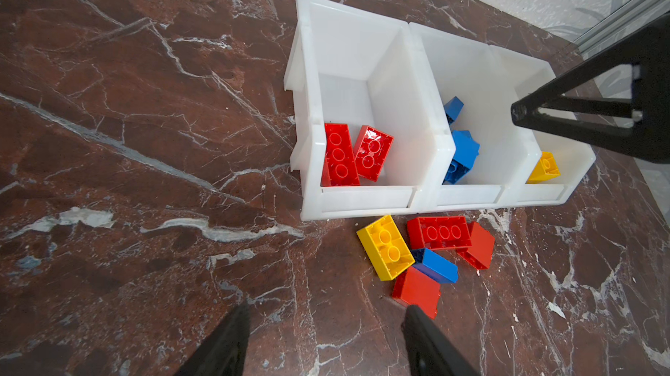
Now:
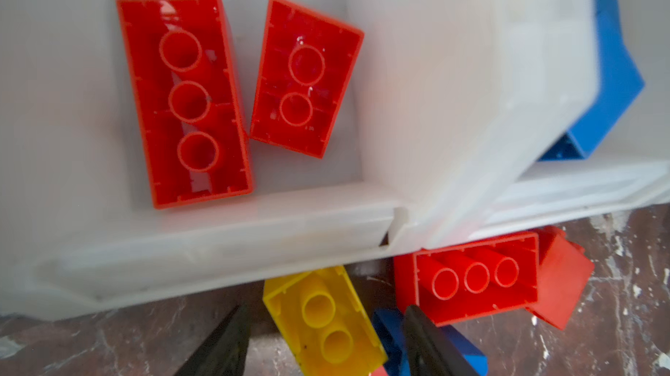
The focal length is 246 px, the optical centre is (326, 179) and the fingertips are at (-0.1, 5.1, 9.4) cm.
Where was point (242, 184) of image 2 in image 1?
[356, 183]
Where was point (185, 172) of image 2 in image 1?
[338, 177]
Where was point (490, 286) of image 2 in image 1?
[450, 237]
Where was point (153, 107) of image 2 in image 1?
[328, 155]
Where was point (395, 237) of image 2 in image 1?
[412, 199]
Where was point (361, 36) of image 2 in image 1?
[392, 138]
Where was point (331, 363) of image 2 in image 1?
[391, 260]
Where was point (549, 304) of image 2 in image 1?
[479, 254]
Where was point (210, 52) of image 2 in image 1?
[344, 140]
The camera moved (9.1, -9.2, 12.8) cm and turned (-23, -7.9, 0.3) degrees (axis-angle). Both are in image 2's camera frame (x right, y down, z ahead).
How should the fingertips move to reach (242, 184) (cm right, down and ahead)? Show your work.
Same point in image 1: (356, 183)
Lens distortion: small
Without the rotation = (356, 183) rotated by (23, 7.9, -0.3) degrees = (395, 77)
Disparity in x = 395 - 242 = 153 px
Pixels from centre = 395 - 326 = 69 px
Depth = (focal length * move right - pixels from centre * move ahead) / disparity = (246 * 9.1 - 69 * 12.8) / 153 = (2238.6 - 883.2) / 153 = 1355.4 / 153 = 8.9 cm
Right of the camera = (x - centre x) * depth / focal length = (242 - 326) * 8.9 / 246 = -3.0 cm
Down from the camera = (y - centre y) * depth / focal length = (184 - 179) * 8.9 / 246 = 0.2 cm
Offset = (right, down, depth) - fingertips = (-3.0, 0.2, 8.9) - (-0.1, 5.1, 9.4) = (-2.9, -4.9, -0.5) cm
Between the fingers? no
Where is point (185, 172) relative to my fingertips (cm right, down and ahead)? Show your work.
Same point in image 1: (338, 177)
Lens distortion: small
Without the rotation = (338, 177) rotated by (23, 7.9, -0.3) degrees = (375, 71)
Disparity in x = 375 - 185 = 190 px
Pixels from centre = 375 - 326 = 49 px
Depth = (focal length * move right - pixels from centre * move ahead) / disparity = (246 * 9.1 - 49 * 12.8) / 190 = (2238.6 - 627.2) / 190 = 1611.4 / 190 = 8.5 cm
Right of the camera = (x - centre x) * depth / focal length = (185 - 326) * 8.5 / 246 = -4.9 cm
Down from the camera = (y - centre y) * depth / focal length = (172 - 179) * 8.5 / 246 = -0.2 cm
Offset = (right, down, depth) - fingertips = (-4.9, -0.2, 8.5) - (-0.1, 5.1, 9.4) = (-4.8, -5.3, -0.9) cm
Between the fingers? no
